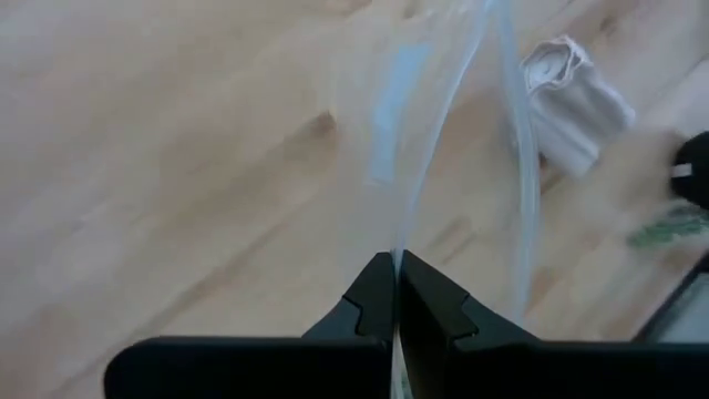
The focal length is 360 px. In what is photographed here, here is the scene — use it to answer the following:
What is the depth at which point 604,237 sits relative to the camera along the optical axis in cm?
37.1

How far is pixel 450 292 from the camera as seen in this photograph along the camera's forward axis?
0.07m

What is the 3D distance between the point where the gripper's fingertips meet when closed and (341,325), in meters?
0.05

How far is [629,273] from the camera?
0.39 m

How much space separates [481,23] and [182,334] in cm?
31.8

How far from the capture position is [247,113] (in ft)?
0.75

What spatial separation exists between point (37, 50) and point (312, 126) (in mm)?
153

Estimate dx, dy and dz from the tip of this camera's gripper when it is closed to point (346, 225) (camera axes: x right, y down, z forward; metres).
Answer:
(-0.018, -0.003, 0.154)

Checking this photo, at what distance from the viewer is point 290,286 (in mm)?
254

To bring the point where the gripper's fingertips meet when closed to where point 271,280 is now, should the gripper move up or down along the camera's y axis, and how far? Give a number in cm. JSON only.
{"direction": "down", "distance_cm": 3.5}

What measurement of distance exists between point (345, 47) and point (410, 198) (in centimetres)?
12.1

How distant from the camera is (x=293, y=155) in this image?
0.799 feet

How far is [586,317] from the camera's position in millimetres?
375

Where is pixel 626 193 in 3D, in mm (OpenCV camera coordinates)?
(285, -10, 376)

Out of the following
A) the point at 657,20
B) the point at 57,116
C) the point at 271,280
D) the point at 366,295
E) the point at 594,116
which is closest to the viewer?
the point at 366,295

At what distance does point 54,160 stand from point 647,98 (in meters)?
0.51

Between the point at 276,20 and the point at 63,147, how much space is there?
144 millimetres

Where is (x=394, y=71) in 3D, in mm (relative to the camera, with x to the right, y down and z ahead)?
(28, -97, 263)

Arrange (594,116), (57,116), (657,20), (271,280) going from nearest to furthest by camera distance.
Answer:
(57,116)
(271,280)
(594,116)
(657,20)

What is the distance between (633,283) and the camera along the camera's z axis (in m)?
0.40

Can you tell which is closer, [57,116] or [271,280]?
[57,116]

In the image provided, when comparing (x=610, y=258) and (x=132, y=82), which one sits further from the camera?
(x=610, y=258)

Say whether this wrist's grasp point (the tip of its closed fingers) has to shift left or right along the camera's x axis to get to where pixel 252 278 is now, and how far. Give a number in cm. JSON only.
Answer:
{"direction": "left", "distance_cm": 8.1}

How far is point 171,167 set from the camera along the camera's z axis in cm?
21.7

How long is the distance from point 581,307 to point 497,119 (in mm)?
223

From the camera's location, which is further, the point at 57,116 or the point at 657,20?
the point at 657,20

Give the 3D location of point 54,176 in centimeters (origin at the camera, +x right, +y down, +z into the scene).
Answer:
(-16.7, -1.5, 19.7)
